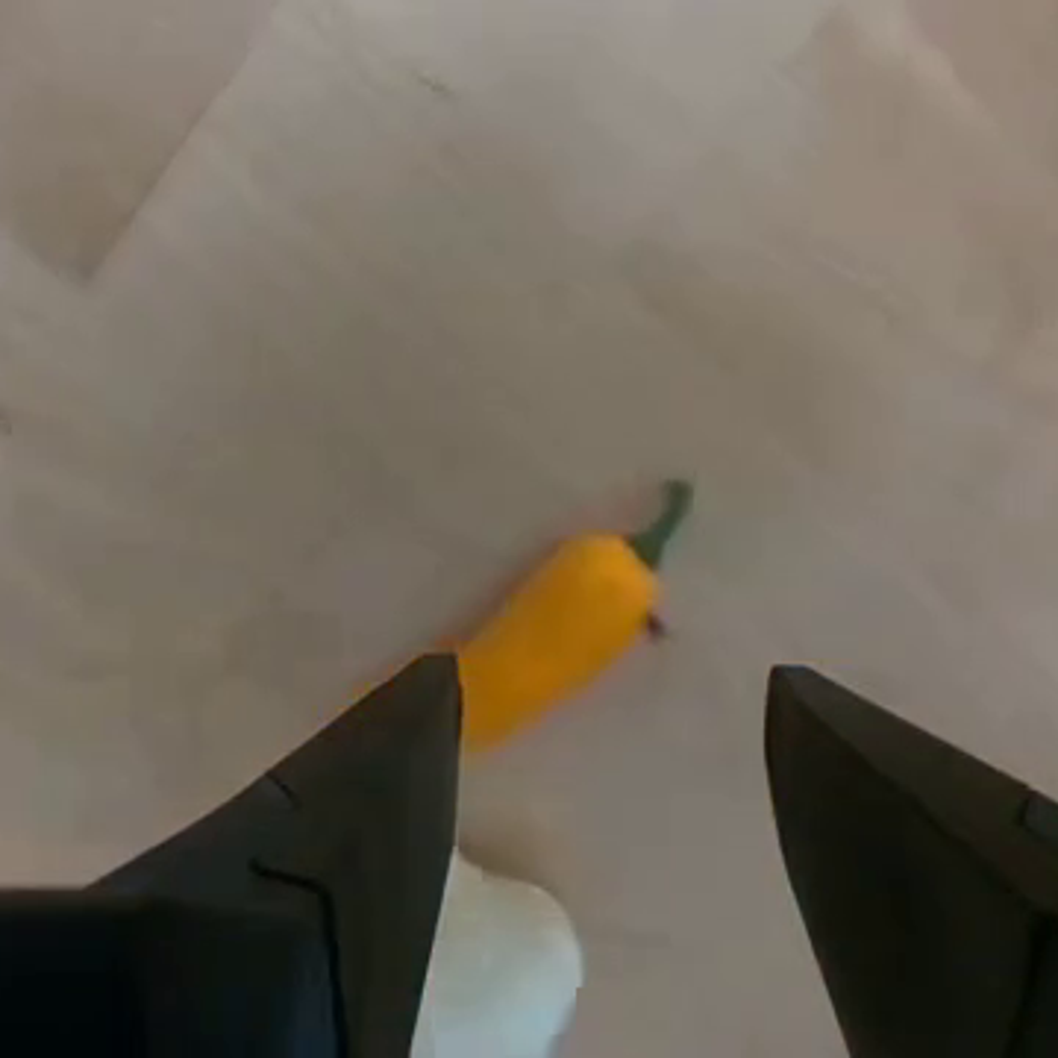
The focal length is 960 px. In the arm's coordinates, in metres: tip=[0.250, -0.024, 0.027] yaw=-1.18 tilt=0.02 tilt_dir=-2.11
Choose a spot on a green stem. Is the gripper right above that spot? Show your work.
Green stem: pixel (650, 542)
Where the gripper would land: (603, 598)
Offset right in the image ≈ 0.008 m
Offset up in the image ≈ 0.004 m
Image right, in the arm's axes = (cos(yaw), sin(yaw)) = (cos(-1.18), sin(-1.18)) = (0.381, -0.925)
Image up, in the arm's axes = (-sin(yaw), cos(yaw)) = (0.925, 0.381)
Move = offset right × image right + offset up × image up = 0.008 × (0.381, -0.925) + 0.004 × (0.925, 0.381) = (0.007, -0.006) m
Goal = tip + move = (0.250, -0.024) + (0.007, -0.006) = (0.257, -0.030) m
Length of the move = √(0.007² + (-0.006)²) = 0.009 m
Lined up (within 0.02 m)? 0.009 < 0.02, so yes
